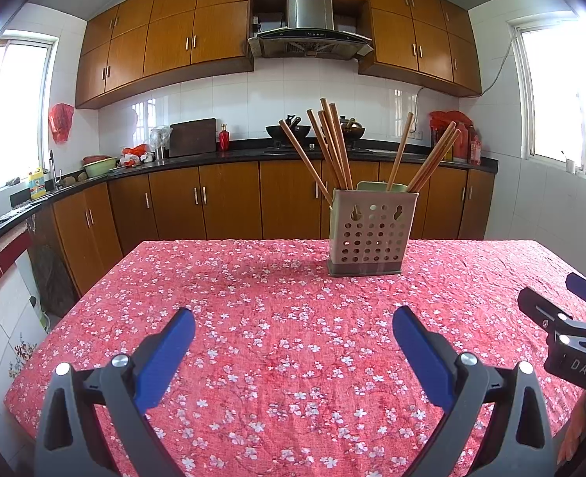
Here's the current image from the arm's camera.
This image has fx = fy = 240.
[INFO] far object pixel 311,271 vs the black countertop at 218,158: the black countertop at 218,158
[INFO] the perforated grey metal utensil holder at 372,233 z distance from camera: 0.36m
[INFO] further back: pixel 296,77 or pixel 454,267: pixel 296,77
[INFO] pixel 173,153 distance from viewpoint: 1.78m
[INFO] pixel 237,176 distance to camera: 1.42m
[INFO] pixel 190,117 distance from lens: 1.76m
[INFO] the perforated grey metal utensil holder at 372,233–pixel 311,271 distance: 0.12m
